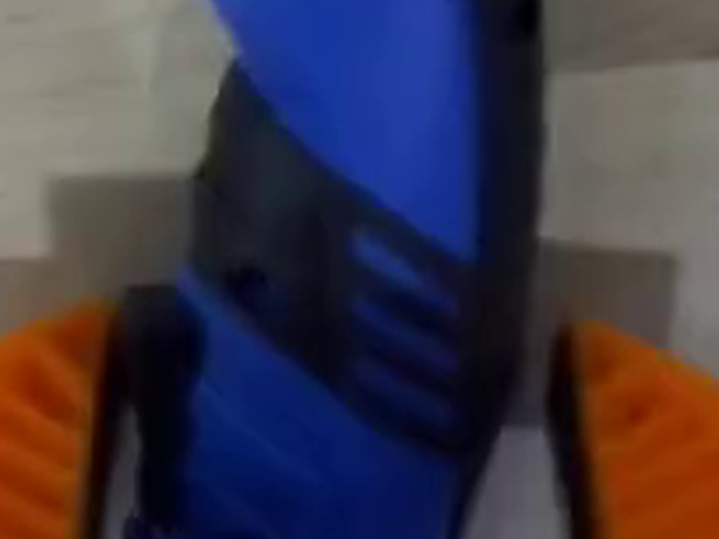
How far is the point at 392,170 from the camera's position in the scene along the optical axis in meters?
0.15

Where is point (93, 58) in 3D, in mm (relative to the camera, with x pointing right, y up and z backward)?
(-38, 30, -181)

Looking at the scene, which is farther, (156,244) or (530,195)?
(156,244)

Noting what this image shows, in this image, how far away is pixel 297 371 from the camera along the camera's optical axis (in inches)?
6.45

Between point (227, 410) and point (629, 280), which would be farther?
point (629, 280)

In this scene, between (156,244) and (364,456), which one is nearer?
(364,456)

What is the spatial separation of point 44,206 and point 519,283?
0.07 metres

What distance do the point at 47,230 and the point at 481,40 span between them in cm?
7.6

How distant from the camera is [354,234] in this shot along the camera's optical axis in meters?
0.16

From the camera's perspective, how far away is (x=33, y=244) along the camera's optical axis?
193mm

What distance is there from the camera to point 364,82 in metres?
0.15

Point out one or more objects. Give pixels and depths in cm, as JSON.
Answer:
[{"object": "blue screwdriver", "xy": [343, 276], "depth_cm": 15.9}]

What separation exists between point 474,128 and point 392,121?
0.39 inches

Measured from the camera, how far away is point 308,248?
0.16 m

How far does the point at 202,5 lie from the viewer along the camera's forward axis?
0.18 metres

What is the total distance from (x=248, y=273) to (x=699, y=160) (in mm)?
76

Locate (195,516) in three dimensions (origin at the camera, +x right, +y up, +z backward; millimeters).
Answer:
(-23, -34, -177)

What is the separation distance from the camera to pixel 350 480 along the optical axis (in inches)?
6.69
